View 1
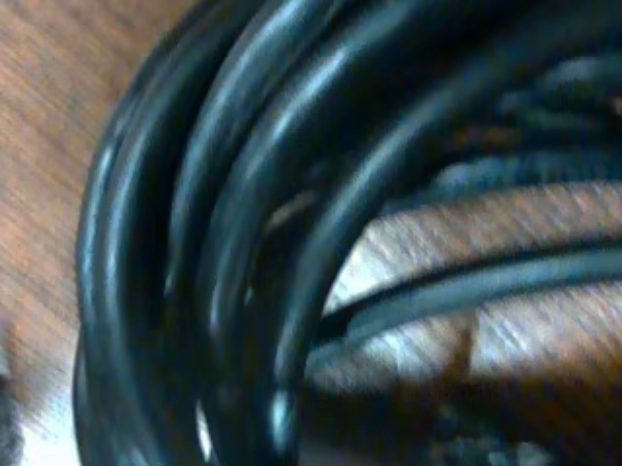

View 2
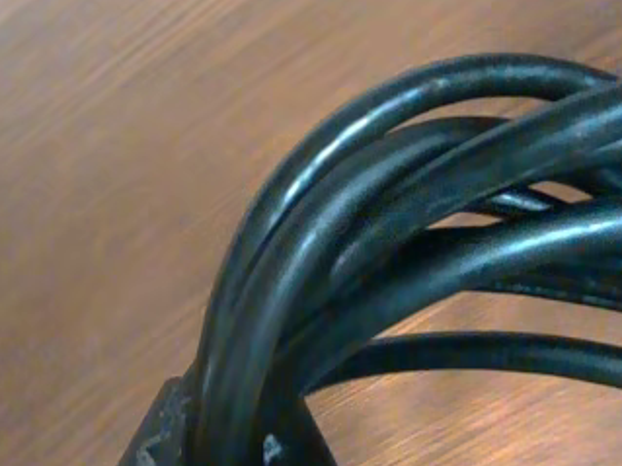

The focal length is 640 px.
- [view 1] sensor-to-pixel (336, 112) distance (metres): 0.073
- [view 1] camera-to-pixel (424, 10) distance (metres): 0.069
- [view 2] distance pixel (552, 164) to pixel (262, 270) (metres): 0.039
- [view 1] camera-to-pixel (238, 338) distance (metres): 0.082
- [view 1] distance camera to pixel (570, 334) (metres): 0.108
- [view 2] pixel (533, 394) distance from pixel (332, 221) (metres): 0.175
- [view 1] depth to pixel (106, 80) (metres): 0.082
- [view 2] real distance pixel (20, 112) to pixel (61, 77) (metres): 0.032
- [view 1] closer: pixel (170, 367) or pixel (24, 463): pixel (170, 367)
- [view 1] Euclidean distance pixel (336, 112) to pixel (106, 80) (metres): 0.032
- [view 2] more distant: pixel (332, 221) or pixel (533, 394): pixel (533, 394)
